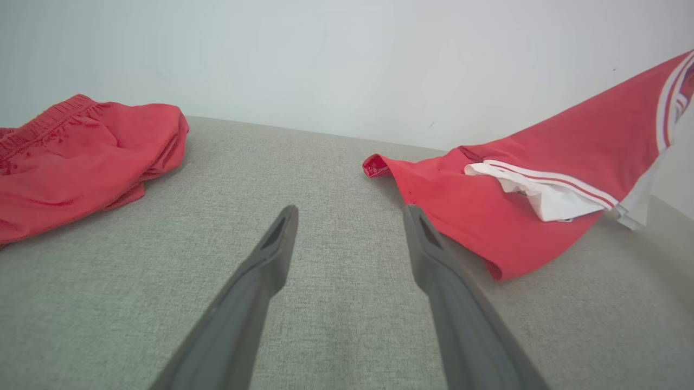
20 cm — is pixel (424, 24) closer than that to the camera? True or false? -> False
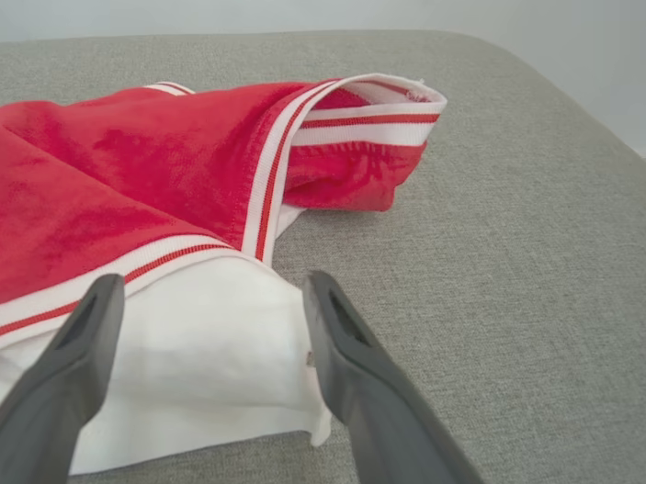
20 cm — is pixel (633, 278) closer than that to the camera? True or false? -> False
